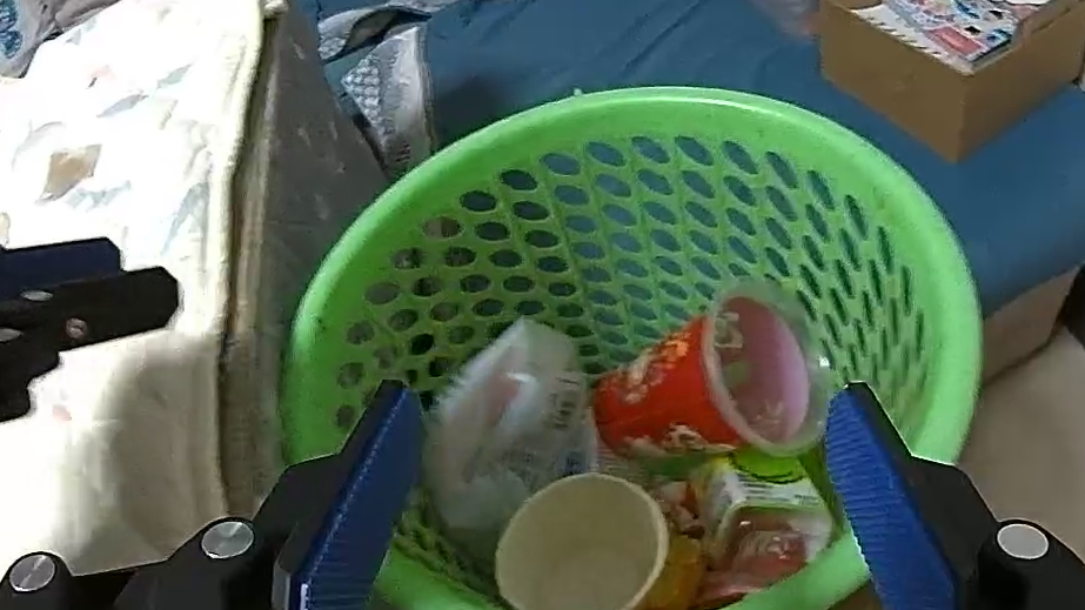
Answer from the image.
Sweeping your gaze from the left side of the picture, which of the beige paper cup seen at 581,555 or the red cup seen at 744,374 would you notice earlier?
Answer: the beige paper cup
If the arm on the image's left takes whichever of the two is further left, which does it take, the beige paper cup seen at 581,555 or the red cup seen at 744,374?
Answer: the beige paper cup
